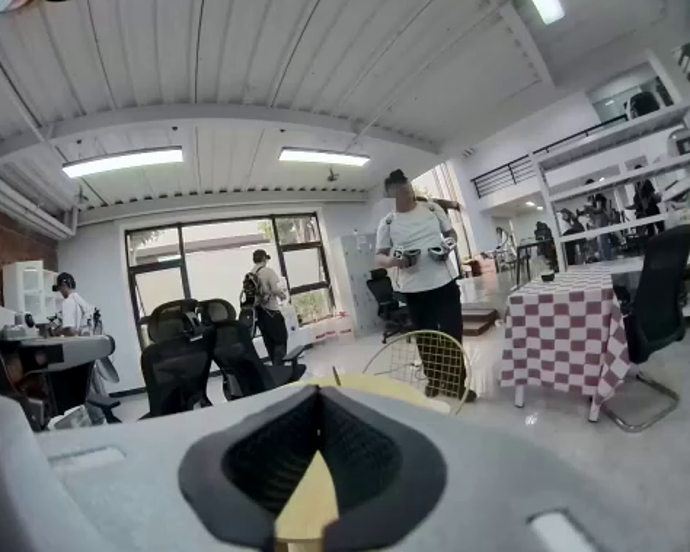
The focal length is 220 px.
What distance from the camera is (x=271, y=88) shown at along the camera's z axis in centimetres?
164.9

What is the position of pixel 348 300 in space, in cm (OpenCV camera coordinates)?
(7.3, 46.3, 410.9)

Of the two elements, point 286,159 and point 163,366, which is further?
point 286,159

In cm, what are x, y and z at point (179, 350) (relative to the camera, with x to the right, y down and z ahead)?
(-76.5, 35.3, 82.8)

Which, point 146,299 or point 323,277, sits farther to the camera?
point 323,277

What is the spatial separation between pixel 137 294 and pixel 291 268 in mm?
2957

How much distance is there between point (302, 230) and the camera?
4.56 m

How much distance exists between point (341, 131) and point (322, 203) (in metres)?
2.25

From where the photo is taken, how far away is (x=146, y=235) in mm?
2935

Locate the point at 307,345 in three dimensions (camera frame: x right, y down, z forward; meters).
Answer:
(-0.664, 1.289, 3.887)

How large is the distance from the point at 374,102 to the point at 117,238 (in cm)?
438.7

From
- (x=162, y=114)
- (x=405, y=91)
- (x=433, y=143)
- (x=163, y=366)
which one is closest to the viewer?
(x=163, y=366)

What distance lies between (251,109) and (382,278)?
10.135 feet

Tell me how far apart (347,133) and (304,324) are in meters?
3.51

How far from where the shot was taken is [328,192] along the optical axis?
4.48 metres

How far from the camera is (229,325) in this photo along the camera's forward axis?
1.16 metres

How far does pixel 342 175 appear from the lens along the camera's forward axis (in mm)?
3996

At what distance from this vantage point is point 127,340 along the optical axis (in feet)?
8.23

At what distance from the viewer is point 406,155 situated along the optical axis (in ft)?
12.04

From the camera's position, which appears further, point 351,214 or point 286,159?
point 351,214

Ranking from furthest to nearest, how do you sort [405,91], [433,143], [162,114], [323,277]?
1. [323,277]
2. [433,143]
3. [405,91]
4. [162,114]

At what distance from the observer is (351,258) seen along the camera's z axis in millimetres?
4105

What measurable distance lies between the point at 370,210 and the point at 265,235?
8.411ft
